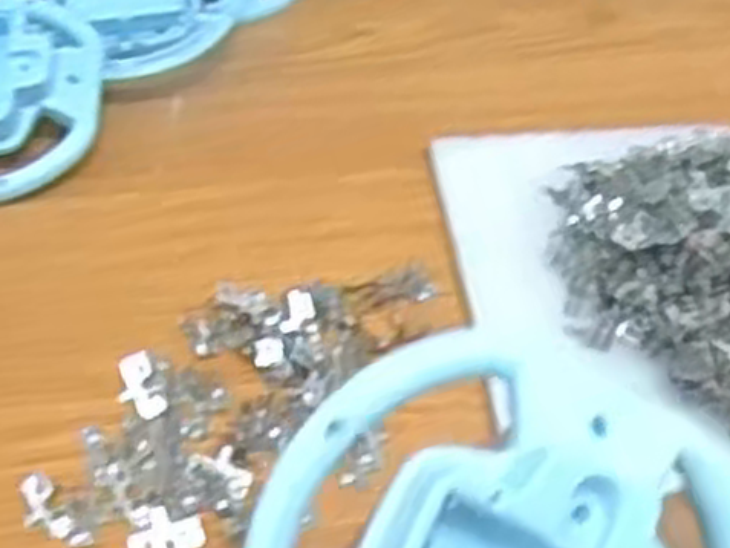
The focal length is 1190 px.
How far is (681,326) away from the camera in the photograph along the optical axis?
0.411 m

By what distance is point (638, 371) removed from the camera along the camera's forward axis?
1.331 feet

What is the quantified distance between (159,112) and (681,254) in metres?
0.213

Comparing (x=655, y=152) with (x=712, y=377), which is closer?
(x=712, y=377)

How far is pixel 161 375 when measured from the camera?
0.397 meters

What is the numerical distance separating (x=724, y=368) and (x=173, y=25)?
0.262 meters

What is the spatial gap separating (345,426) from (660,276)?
216 millimetres

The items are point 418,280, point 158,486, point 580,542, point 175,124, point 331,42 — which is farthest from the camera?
point 331,42

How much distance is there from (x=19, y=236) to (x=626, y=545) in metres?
0.282

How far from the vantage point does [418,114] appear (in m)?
0.518

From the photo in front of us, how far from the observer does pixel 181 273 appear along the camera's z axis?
0.440 metres

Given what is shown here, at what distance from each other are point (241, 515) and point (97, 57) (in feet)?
0.670

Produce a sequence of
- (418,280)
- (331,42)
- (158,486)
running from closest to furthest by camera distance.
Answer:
(158,486)
(418,280)
(331,42)

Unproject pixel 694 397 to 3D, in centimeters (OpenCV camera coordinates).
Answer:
(10.6, 4.0, 39.8)

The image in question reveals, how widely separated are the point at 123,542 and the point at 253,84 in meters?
0.223

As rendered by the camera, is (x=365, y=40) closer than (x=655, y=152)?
No

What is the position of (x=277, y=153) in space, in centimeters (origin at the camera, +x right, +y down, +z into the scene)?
(-3.6, -4.9, 48.8)

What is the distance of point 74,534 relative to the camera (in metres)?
0.354

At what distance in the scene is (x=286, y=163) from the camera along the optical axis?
48.7 centimetres

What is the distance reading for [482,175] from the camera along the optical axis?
46.9 cm

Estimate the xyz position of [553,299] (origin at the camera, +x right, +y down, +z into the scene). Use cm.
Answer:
(6.6, 0.9, 42.9)

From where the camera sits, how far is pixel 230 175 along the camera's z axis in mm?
477

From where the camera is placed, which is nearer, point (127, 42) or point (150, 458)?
point (150, 458)
